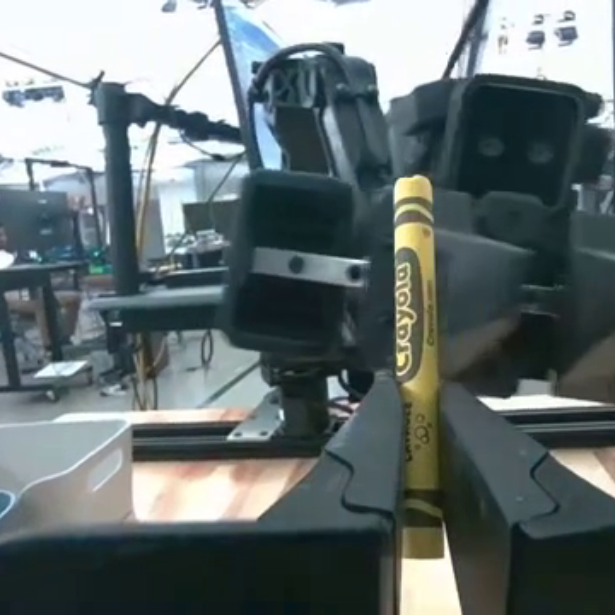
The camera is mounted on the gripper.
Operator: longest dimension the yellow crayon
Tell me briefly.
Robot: I make the yellow crayon about 76 mm.
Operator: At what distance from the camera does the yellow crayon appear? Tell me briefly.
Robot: Around 118 mm.
